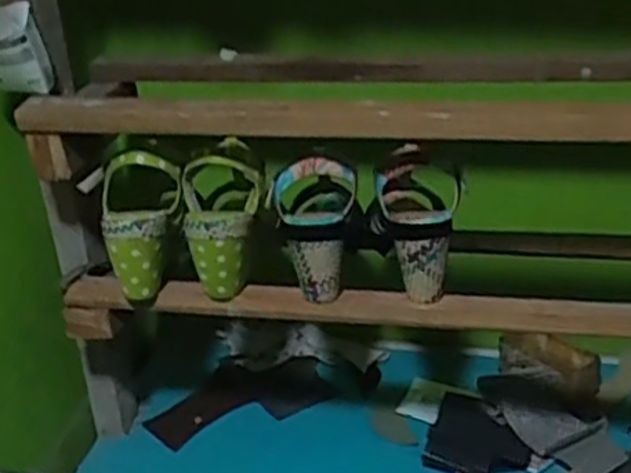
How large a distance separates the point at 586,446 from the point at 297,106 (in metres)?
0.523

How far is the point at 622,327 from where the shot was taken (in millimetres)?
728

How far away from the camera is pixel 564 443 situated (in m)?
0.918

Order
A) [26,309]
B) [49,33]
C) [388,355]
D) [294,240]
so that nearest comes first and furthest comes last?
1. [294,240]
2. [49,33]
3. [26,309]
4. [388,355]

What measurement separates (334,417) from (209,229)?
1.223 feet

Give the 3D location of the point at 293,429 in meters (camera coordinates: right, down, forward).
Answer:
(-0.028, 0.244, 1.008)

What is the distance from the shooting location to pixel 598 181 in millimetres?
997

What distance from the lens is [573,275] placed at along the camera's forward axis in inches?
37.18

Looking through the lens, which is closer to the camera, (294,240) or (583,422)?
(294,240)

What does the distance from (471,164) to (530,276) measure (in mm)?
154

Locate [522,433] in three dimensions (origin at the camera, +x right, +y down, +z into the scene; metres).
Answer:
(0.243, 0.232, 0.932)

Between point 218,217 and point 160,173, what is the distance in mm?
89

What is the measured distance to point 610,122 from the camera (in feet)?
2.176

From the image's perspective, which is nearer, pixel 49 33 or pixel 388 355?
pixel 49 33

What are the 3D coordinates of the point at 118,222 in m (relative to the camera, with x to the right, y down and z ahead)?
(-0.187, -0.013, 0.763)

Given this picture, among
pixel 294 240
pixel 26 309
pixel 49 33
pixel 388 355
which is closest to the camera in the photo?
pixel 294 240

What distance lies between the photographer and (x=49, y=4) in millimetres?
816

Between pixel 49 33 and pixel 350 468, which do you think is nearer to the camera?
pixel 49 33

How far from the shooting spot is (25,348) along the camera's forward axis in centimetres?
94.1

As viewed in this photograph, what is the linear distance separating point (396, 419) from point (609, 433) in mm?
253

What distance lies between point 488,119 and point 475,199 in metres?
0.422

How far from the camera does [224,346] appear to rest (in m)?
1.191

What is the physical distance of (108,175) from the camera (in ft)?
2.647
